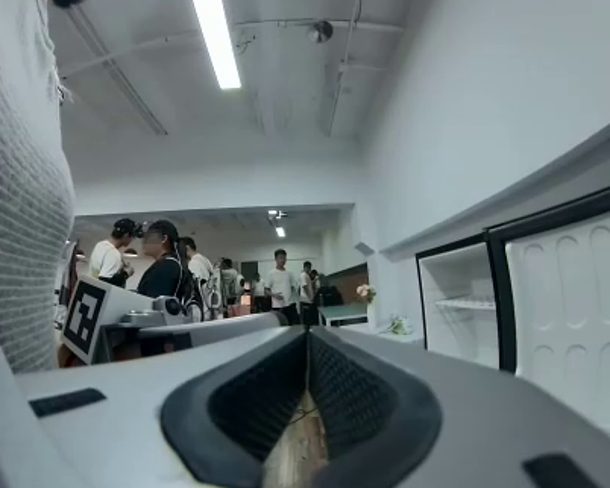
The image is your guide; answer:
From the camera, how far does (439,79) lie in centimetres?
109.0

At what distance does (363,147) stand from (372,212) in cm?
85.7

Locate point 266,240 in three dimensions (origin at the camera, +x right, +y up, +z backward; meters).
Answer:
(-0.779, 0.071, -4.584)

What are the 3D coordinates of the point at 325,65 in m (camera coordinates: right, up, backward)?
(0.199, 1.708, -1.820)

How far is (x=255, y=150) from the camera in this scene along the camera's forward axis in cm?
275.2

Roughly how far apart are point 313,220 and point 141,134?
3.430m

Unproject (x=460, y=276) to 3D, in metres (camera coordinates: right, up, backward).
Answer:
(0.564, -0.130, -0.746)

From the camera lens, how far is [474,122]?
921 millimetres

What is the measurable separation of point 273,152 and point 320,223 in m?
2.210

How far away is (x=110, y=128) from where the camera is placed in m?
2.386

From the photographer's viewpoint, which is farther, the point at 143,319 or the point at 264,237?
the point at 264,237

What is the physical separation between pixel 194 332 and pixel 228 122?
314.3 centimetres

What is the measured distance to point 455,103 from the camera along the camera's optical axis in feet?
3.334

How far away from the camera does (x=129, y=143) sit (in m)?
2.626

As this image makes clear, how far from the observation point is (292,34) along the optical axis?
4.722 feet

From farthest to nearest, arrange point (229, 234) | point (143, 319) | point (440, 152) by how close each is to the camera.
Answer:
point (229, 234)
point (440, 152)
point (143, 319)

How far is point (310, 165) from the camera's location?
109.07 inches

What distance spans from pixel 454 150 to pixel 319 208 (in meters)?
1.873

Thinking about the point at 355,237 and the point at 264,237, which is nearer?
the point at 355,237

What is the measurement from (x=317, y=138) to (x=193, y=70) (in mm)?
1702

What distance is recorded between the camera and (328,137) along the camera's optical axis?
2.836 m

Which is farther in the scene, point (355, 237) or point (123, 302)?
point (355, 237)

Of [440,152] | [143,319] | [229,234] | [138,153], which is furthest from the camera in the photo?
[229,234]
